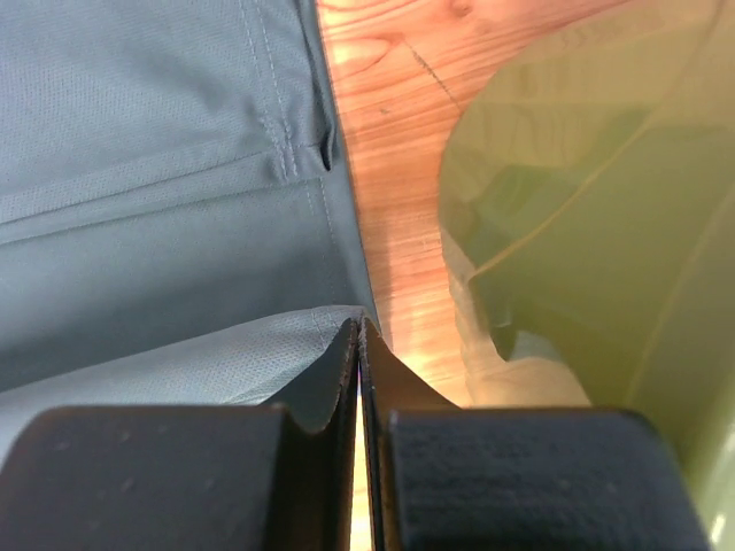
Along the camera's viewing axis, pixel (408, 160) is 19.6 centimetres out.
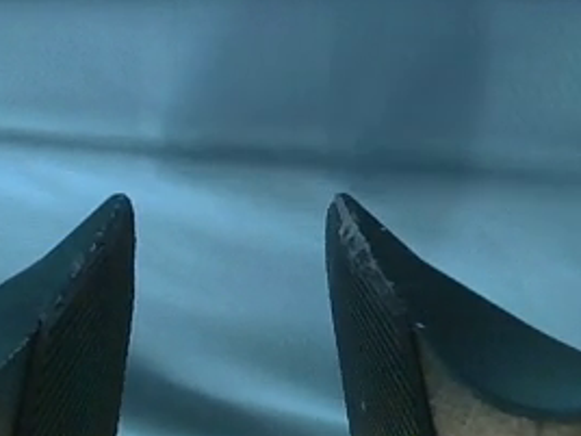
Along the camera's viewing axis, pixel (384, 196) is 17.5 centimetres out.
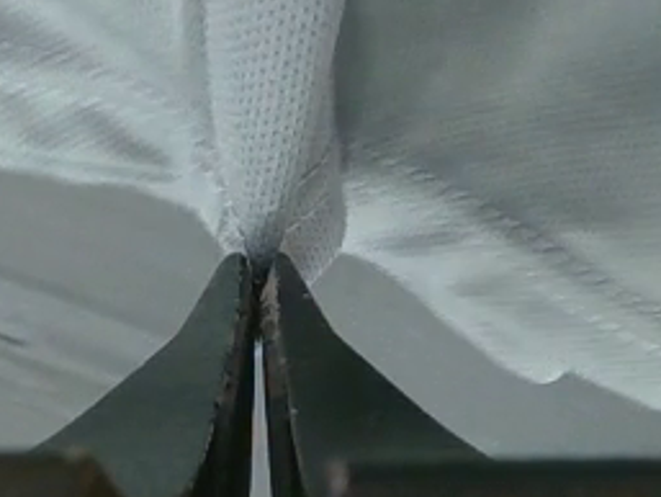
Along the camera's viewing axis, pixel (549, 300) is 18.4 centimetres out.
